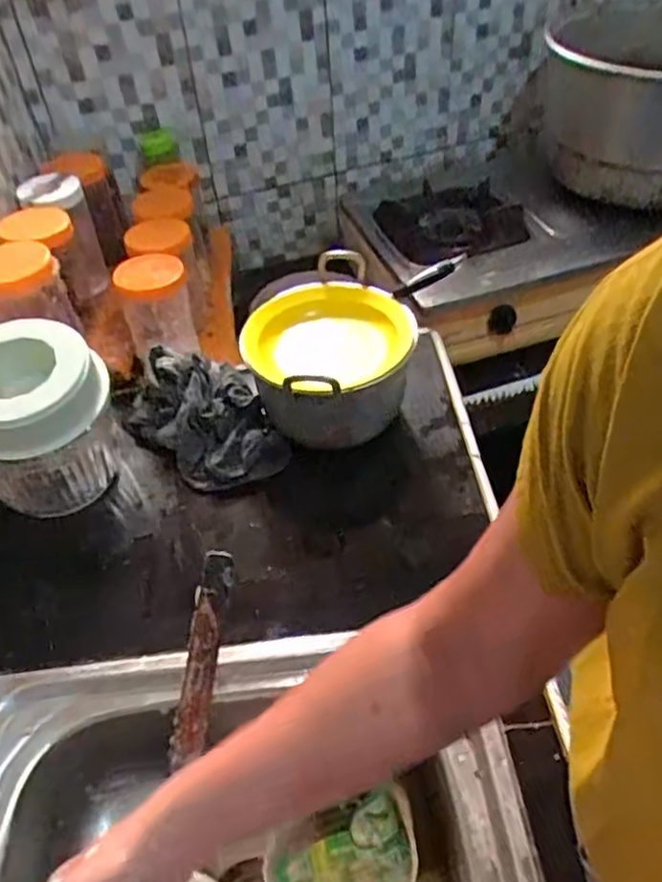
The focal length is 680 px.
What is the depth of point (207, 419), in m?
0.816
